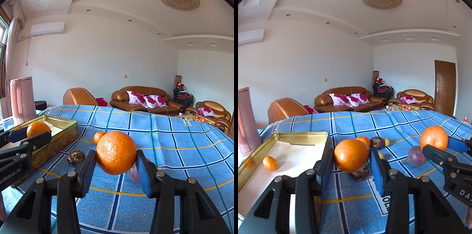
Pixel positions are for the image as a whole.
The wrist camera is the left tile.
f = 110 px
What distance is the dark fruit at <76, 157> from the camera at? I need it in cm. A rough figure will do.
I'd estimate 22 centimetres.
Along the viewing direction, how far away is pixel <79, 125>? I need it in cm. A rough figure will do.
That's 40 centimetres.
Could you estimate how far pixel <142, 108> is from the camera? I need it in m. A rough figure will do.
Somewhere near 2.30 metres.
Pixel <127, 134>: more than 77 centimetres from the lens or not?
no
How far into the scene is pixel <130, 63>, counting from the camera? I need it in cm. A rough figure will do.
The depth is 285 centimetres.
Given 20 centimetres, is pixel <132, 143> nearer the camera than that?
yes
